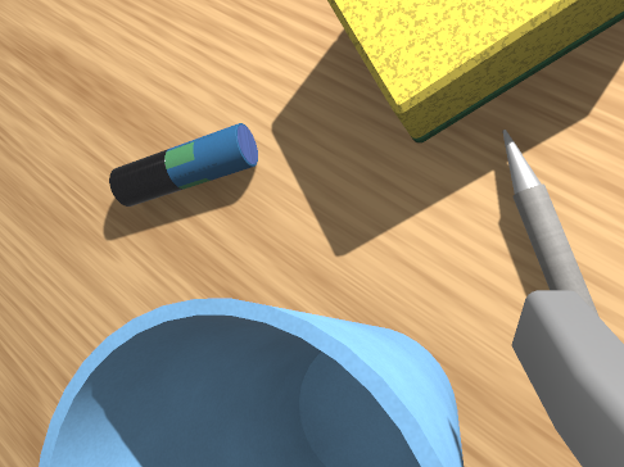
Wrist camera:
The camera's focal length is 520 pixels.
Prompt: Tell me the distance from the viewpoint to the point at <122, 217>. I need it in centimeters. A rough figure will do.
Response: 24 cm.

Prompt: How far from the camera would you say the battery at <185, 166> is, in centimeters? A rough figure will do.
Response: 21 cm.

Prompt: I want to know how far the cup at <253, 439> is from the camera. I need it in centimeters. A rough figure will do.
Response: 17 cm.

Prompt: Is it the point at <483, 311> or the sponge at <484, 9> that's closer to the camera?
Response: The sponge at <484, 9>.

Prompt: how far is the point at <253, 266> from the cup at <253, 439> in real life
I need it in centimeters. A rough figure will do.
Response: 7 cm.

Prompt: How far into the scene is the point at <289, 438>, counting from the camera, in centimeters? A rough figure will do.
Response: 19 cm.

